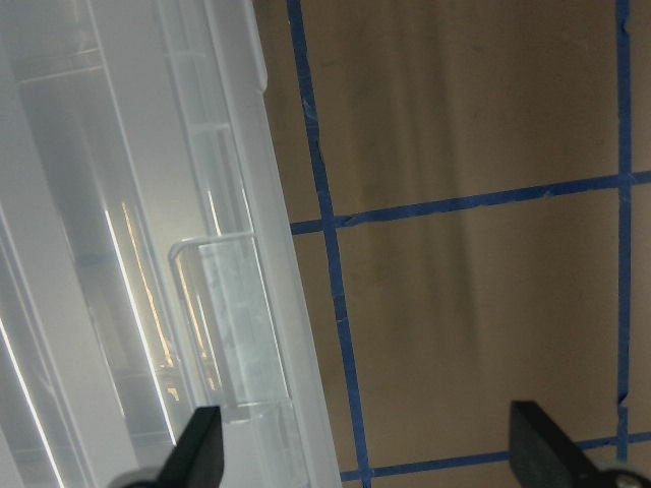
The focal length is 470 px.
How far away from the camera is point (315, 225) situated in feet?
1.249

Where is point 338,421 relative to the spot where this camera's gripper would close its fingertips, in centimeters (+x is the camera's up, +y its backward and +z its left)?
(-10.2, -26.5, 0.2)

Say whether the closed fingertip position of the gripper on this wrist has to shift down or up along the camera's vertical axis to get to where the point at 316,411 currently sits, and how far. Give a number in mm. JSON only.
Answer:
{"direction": "down", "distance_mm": 33}

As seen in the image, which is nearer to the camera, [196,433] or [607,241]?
[196,433]

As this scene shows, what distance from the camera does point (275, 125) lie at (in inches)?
14.22

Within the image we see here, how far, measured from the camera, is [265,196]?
0.751 feet

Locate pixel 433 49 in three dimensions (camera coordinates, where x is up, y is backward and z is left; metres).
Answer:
(0.144, -0.349, -0.078)

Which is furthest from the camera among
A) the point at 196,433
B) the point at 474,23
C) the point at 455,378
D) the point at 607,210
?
the point at 455,378

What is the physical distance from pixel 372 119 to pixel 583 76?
16.1 cm

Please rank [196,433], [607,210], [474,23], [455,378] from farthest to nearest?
[455,378]
[607,210]
[474,23]
[196,433]

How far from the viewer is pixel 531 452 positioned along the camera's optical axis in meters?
0.129

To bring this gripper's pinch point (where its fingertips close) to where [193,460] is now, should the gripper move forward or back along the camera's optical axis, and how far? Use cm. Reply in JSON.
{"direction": "back", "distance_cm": 4.4}

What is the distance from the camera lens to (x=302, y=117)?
360 millimetres

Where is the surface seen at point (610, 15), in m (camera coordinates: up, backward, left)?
(0.167, -0.344, -0.207)

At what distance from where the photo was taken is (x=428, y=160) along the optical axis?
36.9 cm

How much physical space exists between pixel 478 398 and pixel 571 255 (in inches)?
5.79

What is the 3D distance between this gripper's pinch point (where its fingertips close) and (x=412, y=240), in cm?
23.9

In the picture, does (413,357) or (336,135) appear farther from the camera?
(413,357)

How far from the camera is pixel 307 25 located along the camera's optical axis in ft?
1.130

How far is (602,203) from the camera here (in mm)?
378

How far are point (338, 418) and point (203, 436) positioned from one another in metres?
0.319

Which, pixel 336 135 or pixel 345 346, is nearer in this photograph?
pixel 336 135

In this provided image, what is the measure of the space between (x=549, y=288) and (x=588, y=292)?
3.3 centimetres

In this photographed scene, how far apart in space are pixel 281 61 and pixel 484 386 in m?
0.321

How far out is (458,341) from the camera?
40.7 centimetres

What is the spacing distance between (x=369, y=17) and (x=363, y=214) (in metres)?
0.145

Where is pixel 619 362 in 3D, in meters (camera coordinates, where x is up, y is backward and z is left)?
(-0.104, -0.413, -0.256)
